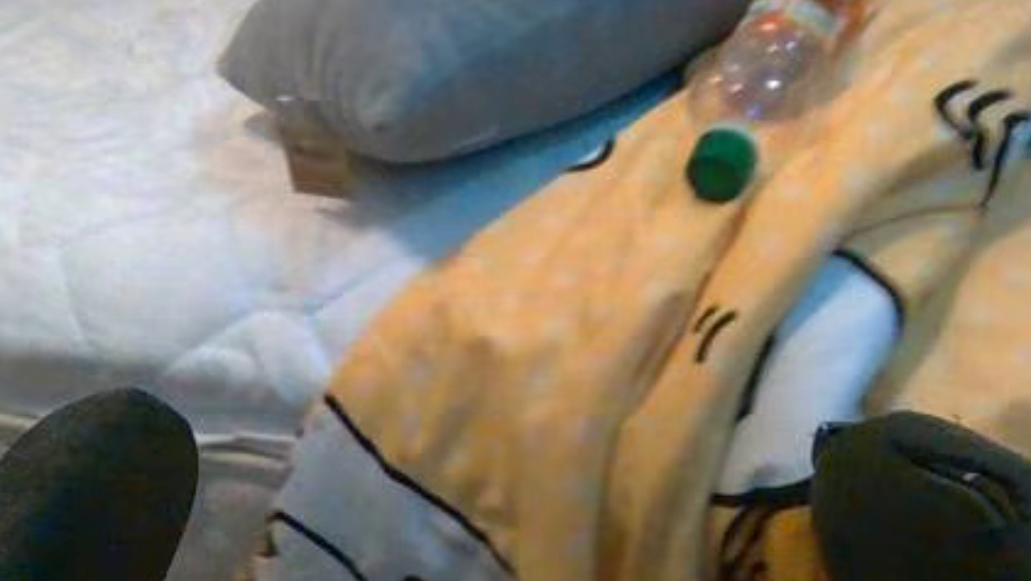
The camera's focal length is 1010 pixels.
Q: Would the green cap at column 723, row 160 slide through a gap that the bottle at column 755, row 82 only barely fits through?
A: yes
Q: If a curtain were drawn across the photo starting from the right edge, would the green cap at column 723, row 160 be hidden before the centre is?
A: yes
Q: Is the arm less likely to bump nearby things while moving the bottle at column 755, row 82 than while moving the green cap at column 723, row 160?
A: no
